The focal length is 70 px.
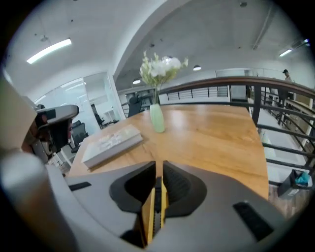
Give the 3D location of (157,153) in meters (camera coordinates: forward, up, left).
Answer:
(0.249, -0.097, 0.004)

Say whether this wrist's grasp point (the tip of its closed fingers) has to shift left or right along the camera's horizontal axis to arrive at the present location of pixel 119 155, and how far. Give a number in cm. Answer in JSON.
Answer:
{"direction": "left", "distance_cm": 15.8}

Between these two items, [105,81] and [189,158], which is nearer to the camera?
[189,158]

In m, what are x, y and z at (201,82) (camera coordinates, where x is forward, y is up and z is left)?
(0.650, 0.447, -0.448)

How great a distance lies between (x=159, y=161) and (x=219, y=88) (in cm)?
775.1

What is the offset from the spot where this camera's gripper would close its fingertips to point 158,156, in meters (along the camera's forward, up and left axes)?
(0.130, -0.050, -0.006)

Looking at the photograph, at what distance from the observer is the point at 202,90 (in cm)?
600.5

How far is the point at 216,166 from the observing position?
0.146 meters

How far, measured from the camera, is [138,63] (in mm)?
4030

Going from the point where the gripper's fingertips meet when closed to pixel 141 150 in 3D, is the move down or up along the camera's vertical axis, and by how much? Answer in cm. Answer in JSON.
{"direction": "down", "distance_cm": 4.6}

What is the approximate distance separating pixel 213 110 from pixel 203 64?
6.805 m

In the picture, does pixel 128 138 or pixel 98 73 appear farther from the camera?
pixel 98 73

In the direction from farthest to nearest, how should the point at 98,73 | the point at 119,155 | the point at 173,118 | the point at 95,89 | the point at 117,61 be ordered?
1. the point at 95,89
2. the point at 98,73
3. the point at 117,61
4. the point at 173,118
5. the point at 119,155

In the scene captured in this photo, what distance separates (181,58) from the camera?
440.0 centimetres

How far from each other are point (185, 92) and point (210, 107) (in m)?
8.142

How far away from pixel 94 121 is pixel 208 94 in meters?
7.979

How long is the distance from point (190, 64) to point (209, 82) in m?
6.596

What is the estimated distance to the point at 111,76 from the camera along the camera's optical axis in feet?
7.401

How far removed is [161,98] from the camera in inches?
363.55

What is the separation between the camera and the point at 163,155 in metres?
0.233

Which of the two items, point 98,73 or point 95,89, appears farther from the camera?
point 95,89

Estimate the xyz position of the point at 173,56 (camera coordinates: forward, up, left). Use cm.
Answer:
(418.1, 497.9, -104.6)

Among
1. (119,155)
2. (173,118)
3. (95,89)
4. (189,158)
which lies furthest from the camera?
(95,89)

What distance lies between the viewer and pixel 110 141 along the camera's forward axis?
12.06 inches

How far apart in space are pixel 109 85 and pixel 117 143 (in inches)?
126.01

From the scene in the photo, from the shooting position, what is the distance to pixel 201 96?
6316 millimetres

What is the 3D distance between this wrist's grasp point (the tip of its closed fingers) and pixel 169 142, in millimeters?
187
